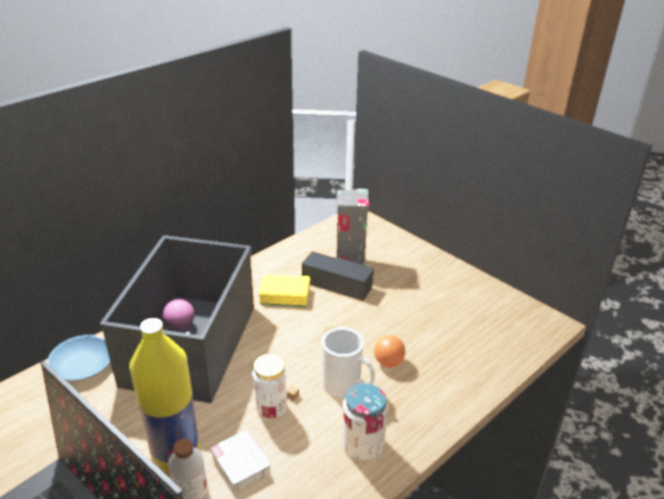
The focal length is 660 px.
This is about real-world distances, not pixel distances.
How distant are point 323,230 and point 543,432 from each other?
0.779m

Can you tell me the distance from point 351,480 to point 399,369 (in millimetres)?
290

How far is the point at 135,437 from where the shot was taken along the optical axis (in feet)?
3.974

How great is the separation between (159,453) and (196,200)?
0.894 m

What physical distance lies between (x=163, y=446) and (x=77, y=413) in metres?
0.159

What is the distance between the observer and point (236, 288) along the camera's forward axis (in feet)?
4.446

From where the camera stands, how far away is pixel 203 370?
123.3 centimetres

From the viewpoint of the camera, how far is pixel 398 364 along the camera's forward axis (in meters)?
1.353

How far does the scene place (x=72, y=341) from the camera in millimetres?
1387

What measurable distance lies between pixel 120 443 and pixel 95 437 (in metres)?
0.085

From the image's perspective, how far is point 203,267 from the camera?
147.9cm

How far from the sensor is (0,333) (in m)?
1.594

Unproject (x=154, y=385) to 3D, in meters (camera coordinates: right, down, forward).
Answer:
(-0.273, 0.210, 1.013)

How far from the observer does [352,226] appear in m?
1.549

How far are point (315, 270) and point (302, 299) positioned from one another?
86mm

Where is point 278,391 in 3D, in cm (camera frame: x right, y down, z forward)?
(-9.8, 26.1, 121.4)

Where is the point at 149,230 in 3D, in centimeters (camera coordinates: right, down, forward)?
(-49.2, -5.2, 178.4)

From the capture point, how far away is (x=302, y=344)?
4.677ft
